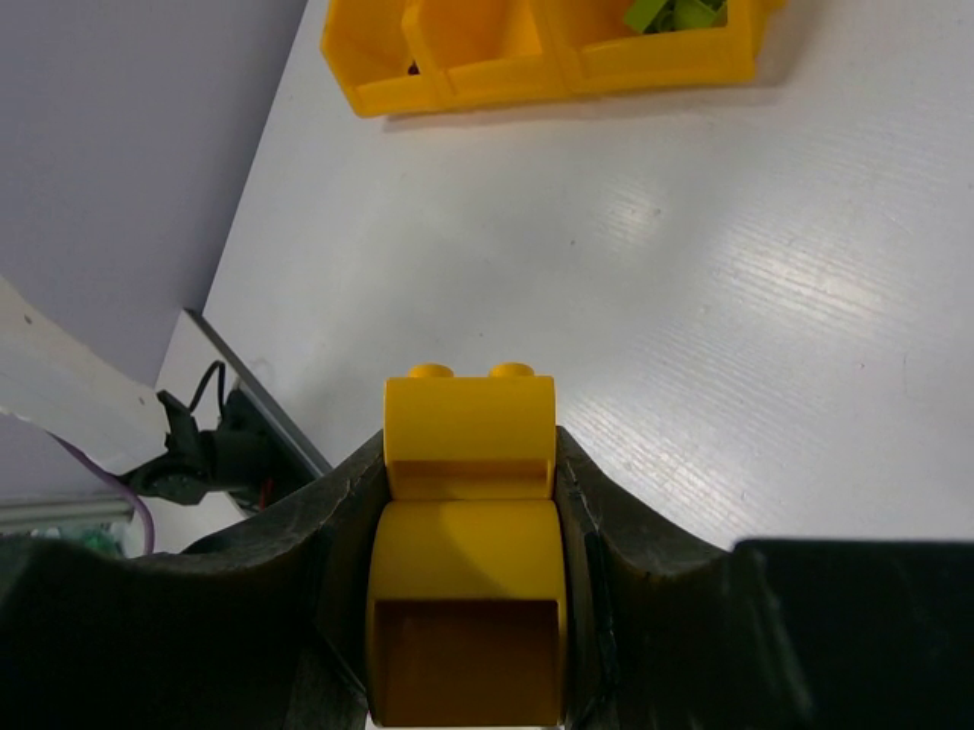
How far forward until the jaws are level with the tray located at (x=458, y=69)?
roughly 366 mm
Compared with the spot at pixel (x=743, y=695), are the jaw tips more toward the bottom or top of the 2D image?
top
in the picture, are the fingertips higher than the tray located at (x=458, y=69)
no
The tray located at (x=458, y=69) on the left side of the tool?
yes
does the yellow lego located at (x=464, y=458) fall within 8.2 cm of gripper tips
yes
